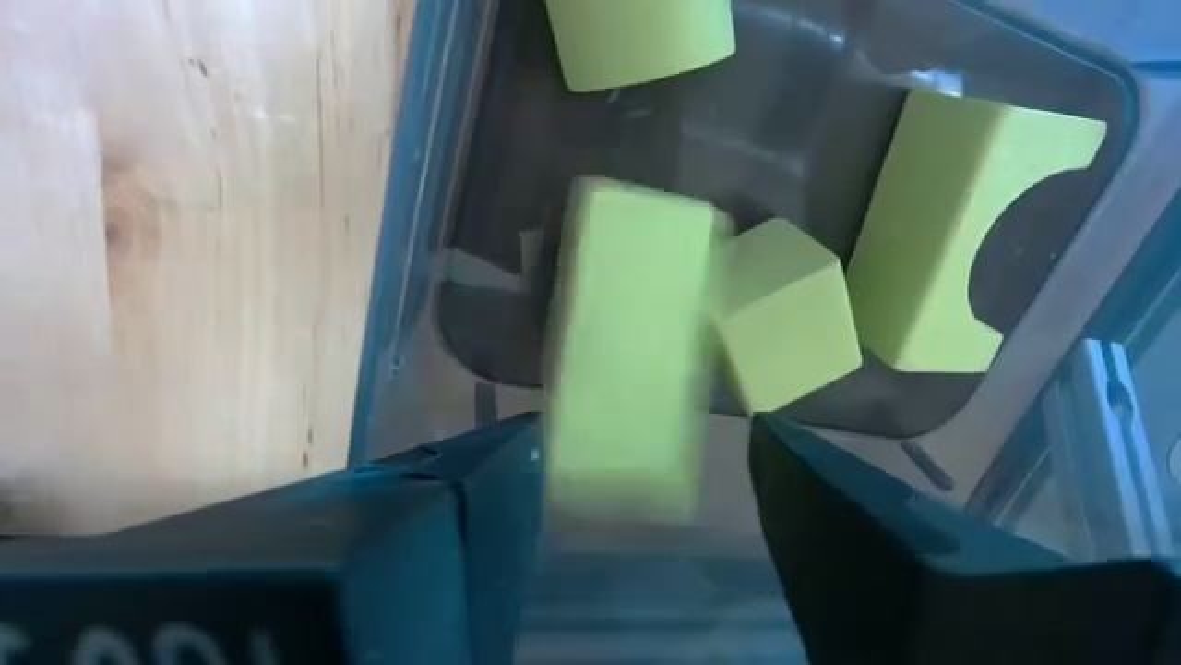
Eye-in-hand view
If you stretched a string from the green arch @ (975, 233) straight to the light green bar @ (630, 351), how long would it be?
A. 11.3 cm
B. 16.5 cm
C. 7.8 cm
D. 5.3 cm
C. 7.8 cm
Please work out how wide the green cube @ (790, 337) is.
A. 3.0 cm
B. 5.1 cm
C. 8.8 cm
A. 3.0 cm
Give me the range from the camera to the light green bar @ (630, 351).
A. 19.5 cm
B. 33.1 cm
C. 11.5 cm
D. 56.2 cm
C. 11.5 cm
